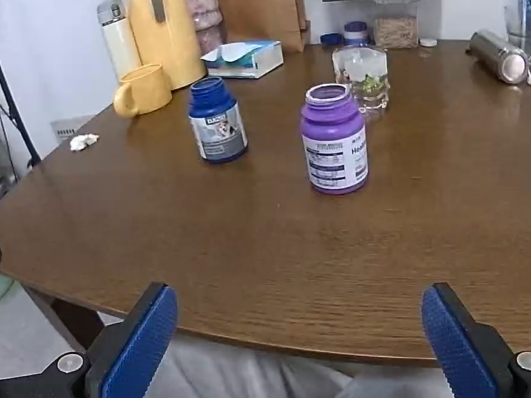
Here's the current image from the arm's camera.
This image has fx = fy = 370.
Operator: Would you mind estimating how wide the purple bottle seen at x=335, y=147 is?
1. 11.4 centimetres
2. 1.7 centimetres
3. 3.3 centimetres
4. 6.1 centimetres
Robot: 4
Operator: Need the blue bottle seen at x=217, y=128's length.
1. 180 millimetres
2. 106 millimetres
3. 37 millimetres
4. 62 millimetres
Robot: 2
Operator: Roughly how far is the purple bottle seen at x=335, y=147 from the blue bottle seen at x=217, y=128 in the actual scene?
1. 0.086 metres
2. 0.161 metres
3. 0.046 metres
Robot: 2
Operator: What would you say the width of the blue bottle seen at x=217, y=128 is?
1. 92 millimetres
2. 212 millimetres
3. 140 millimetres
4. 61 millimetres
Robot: 4
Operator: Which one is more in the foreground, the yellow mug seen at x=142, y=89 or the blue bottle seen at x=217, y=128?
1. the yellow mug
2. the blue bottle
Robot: 2
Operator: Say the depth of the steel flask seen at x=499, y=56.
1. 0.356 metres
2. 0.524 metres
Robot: 2
